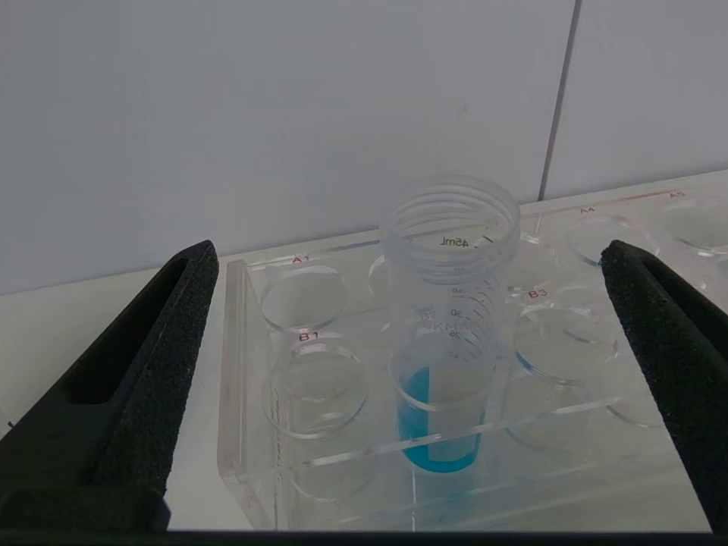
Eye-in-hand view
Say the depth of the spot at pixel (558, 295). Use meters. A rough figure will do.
Approximately 0.16m
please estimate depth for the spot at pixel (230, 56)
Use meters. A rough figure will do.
Approximately 0.22m
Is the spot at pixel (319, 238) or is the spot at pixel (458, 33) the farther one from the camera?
The spot at pixel (319, 238)
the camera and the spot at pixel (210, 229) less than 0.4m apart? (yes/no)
Yes
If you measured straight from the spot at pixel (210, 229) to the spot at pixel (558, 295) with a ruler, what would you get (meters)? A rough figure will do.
Approximately 0.20m
